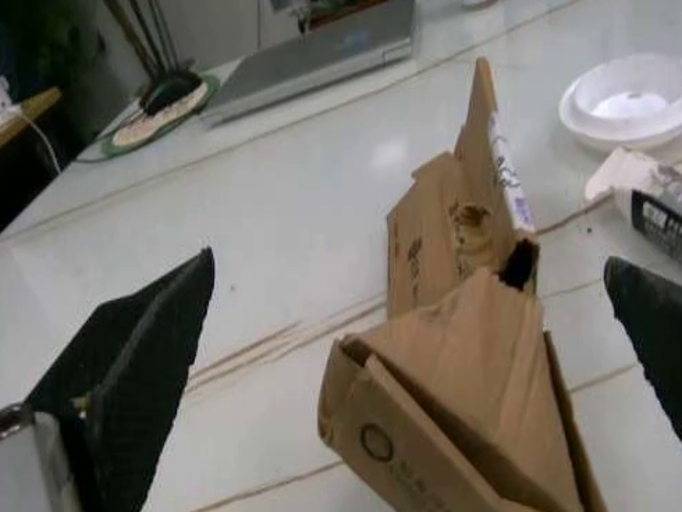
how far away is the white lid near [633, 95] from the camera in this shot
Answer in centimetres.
33.3 centimetres.
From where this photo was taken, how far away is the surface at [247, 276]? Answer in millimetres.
That's 375 millimetres.
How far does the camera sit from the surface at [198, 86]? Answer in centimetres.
Depth: 82.2 centimetres.
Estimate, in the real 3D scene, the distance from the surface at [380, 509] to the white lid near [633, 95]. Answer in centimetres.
That's roughly 30.2 centimetres.
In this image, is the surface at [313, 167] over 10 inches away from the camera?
Yes.
